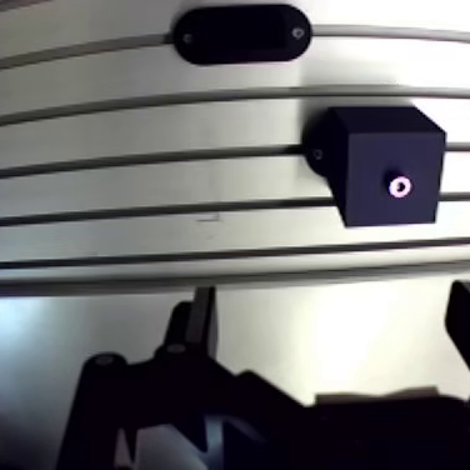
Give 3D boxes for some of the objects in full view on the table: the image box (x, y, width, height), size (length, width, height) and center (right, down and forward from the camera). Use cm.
1. black box: [304, 106, 142, 120], [9.2, 7.8, 7.8], [10.6, -5.8, 35.9] cm

